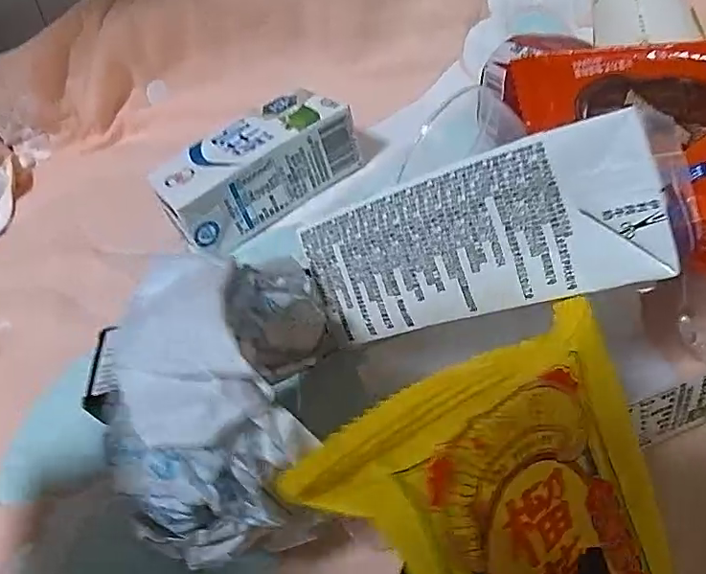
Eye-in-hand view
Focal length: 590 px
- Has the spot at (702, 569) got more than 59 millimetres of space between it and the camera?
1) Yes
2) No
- 1
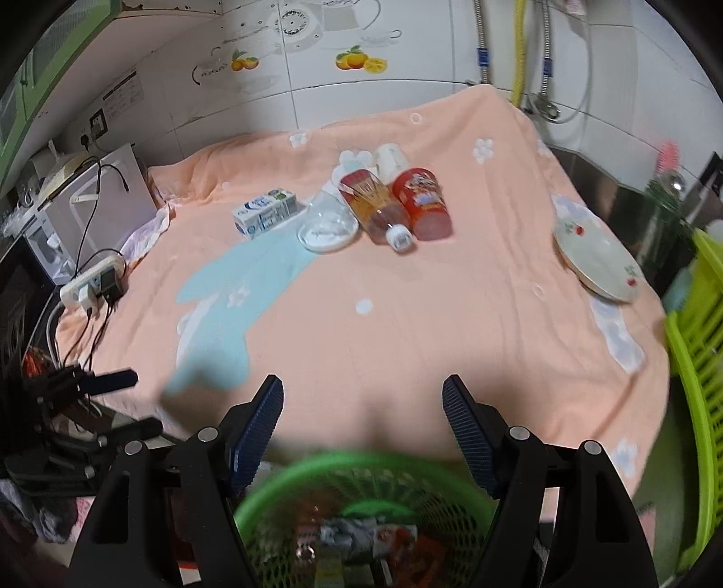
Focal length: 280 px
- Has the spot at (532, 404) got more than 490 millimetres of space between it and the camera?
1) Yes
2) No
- 2
